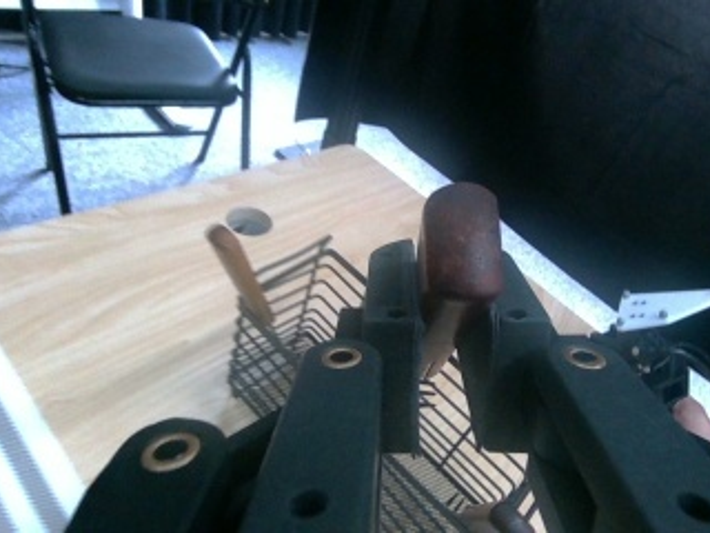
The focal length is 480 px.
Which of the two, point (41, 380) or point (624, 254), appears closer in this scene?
point (41, 380)

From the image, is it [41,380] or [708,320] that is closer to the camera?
[41,380]

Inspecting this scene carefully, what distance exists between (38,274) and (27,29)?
2.662 ft

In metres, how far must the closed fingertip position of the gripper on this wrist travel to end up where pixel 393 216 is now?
0.516

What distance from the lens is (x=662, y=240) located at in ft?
3.753

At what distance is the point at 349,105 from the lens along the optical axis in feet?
5.246

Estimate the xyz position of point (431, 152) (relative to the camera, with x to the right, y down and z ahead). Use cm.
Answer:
(26.2, -38.6, 161.4)

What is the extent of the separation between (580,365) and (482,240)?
26 mm

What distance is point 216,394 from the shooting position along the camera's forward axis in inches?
15.31

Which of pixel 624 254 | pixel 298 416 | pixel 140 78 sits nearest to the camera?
pixel 298 416

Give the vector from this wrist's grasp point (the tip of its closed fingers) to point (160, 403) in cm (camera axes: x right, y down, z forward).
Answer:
(-16.4, 9.5, 26.2)

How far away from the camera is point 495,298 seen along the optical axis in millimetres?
81

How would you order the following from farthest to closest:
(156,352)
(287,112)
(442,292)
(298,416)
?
(287,112), (156,352), (442,292), (298,416)

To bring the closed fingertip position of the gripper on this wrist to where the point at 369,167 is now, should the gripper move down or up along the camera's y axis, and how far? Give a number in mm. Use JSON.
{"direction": "up", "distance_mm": 150}

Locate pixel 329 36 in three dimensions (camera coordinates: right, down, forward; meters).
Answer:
(-0.073, -0.689, 1.449)

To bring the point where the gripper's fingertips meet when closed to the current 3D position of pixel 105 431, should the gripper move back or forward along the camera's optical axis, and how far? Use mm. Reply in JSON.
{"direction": "forward", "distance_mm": 237}

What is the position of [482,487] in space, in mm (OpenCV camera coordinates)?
(102, 176, 376)

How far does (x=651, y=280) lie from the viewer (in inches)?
46.61

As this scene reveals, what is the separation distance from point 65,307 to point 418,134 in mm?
1393

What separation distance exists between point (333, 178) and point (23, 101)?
1.496 meters

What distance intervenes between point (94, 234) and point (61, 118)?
1397 millimetres

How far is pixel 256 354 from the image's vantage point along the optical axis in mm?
413

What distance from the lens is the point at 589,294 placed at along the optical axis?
4.601 ft

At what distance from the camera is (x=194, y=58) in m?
1.171

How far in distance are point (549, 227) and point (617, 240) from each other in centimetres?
19.6

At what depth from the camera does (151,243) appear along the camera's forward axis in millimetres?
490

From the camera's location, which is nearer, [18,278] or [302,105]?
[18,278]
